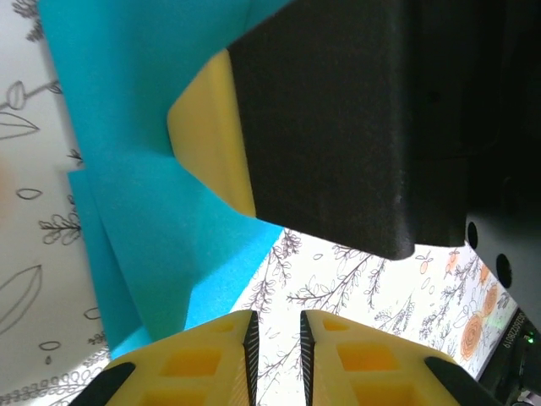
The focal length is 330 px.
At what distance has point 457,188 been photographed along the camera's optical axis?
2.68 inches

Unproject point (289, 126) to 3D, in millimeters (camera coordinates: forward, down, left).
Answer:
(62, -14, -3)

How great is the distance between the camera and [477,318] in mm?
274

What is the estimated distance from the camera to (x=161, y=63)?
0.094 metres

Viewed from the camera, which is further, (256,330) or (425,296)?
(425,296)

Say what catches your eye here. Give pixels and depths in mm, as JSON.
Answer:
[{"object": "paper", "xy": [144, 212], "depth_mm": 97}]

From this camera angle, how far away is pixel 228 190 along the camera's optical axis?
7.6cm

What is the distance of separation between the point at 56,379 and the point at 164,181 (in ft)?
0.201

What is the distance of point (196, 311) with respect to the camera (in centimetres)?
11.2

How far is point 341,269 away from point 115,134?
4.44 inches

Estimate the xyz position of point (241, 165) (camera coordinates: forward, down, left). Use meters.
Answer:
(0.071, -0.008, 0.007)

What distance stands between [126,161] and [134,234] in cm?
2.1

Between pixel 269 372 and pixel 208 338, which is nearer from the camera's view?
pixel 208 338

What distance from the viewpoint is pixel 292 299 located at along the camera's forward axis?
0.139 m

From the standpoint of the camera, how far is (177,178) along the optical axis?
4.01 inches

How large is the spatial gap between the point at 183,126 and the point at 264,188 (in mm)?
31

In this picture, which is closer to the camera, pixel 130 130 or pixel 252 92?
pixel 252 92

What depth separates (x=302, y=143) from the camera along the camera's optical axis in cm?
6.1
